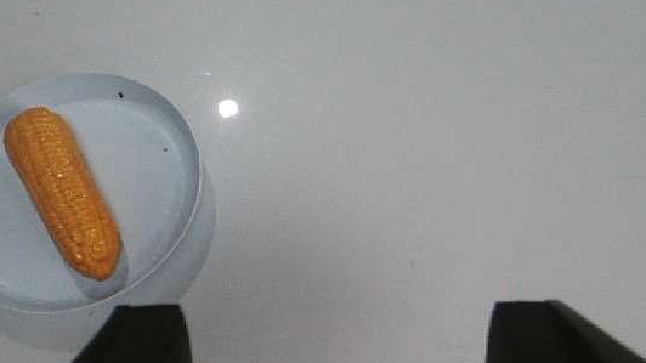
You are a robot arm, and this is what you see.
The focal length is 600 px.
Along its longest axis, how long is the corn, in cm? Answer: 13.0 cm
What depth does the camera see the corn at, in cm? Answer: 40.8 cm
